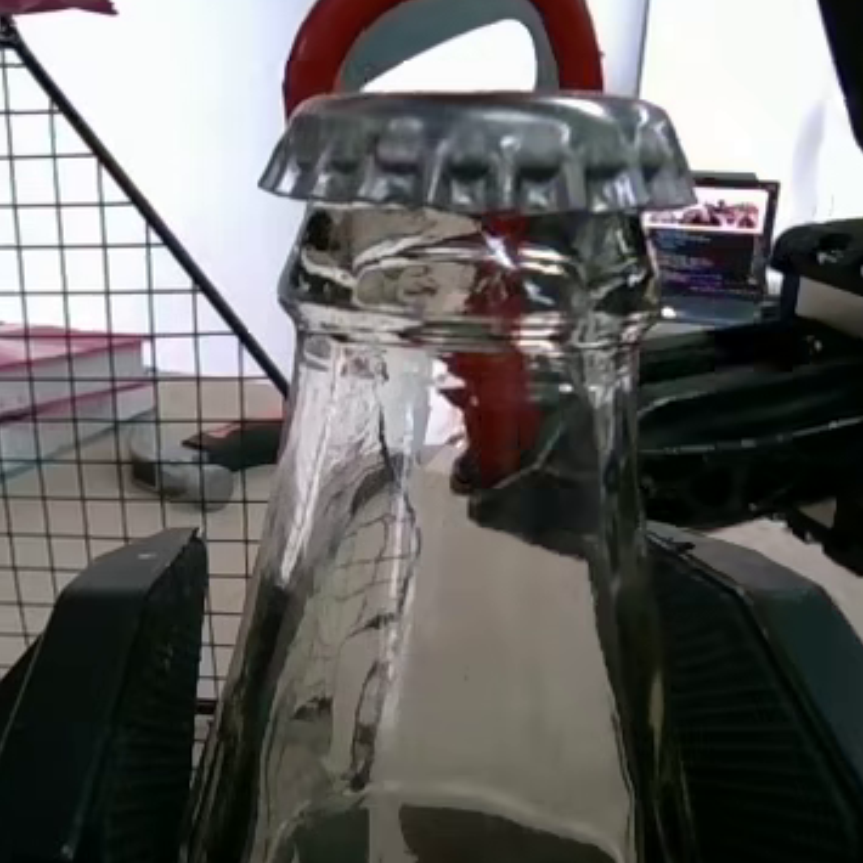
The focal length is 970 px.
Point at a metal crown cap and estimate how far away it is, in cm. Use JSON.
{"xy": [480, 149], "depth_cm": 6.8}
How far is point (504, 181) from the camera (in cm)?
6.8
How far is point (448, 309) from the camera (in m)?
0.073
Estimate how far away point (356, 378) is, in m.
0.078
